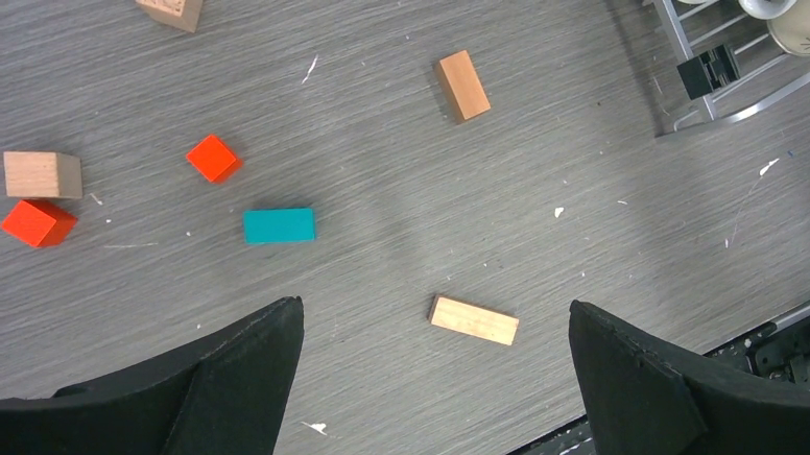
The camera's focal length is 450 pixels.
How far is the dish rack @ (x=714, y=120) in front of your fingers, counting only the gripper's forward direction? A rough figure will do. Approx. 9 in
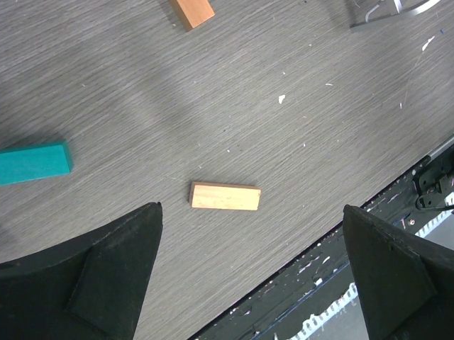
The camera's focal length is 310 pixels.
How far is the teal block @ (x=28, y=163) in front of your fingers, counting only the gripper's forward direction? A rough figure will do. Approx. 3 in
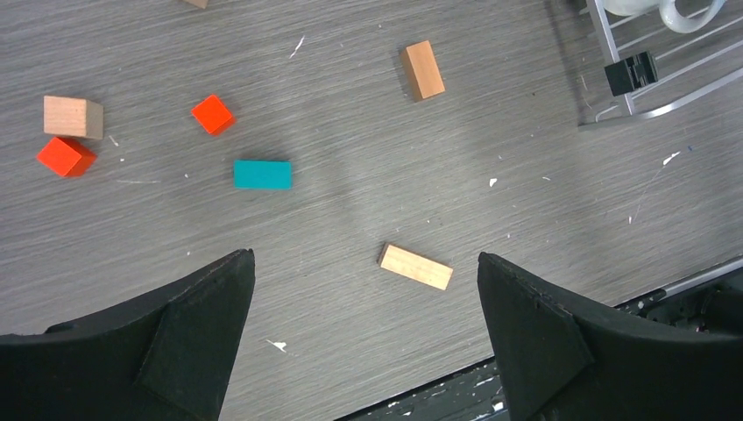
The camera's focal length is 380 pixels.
How far is the dish rack @ (x=633, y=116) in front of your fingers, counting only the gripper's forward direction? A rough figure will do. Approx. 8 in
